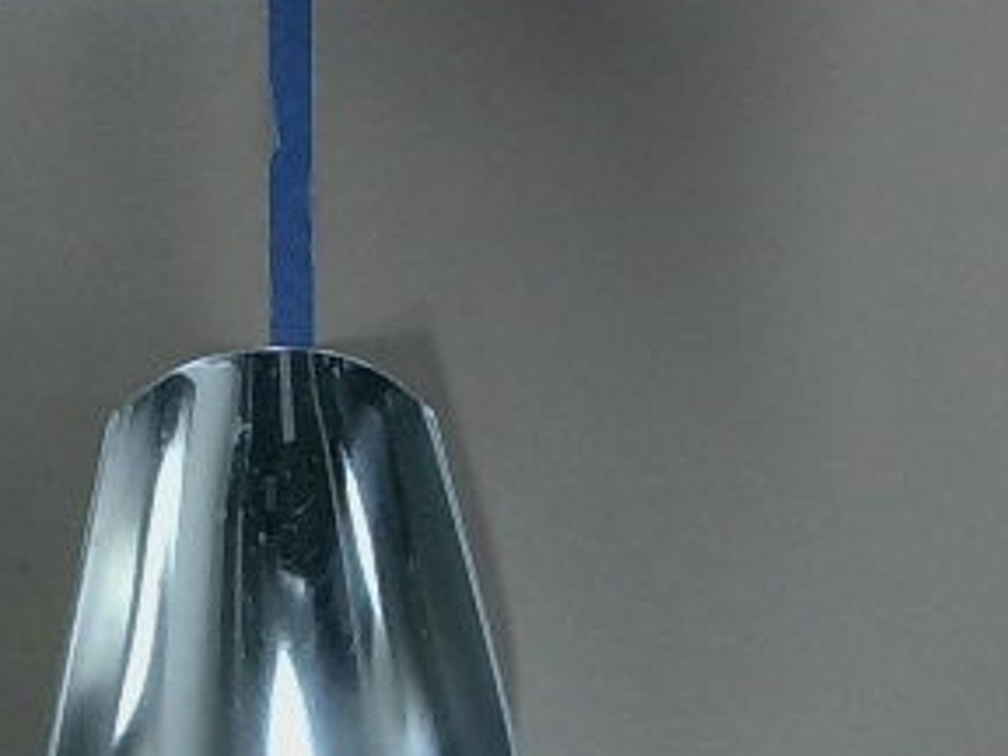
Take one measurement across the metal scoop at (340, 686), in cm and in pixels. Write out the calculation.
True size: about 9.3 cm
Endpoints: (61, 686), (502, 686)
Size in pixels = 502 - 61 = 441 px
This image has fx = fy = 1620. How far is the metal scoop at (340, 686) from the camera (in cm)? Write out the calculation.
Distance = focal length * true size / size in pixels = 1620 * 9.3 / 441 = 34.2 cm
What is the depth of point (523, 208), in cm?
36.5
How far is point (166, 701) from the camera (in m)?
0.336
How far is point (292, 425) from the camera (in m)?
0.351
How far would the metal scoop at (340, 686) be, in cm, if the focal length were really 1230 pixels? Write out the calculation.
Distance = focal length * true size / size in pixels = 1230 * 9.3 / 441 = 25.9 cm
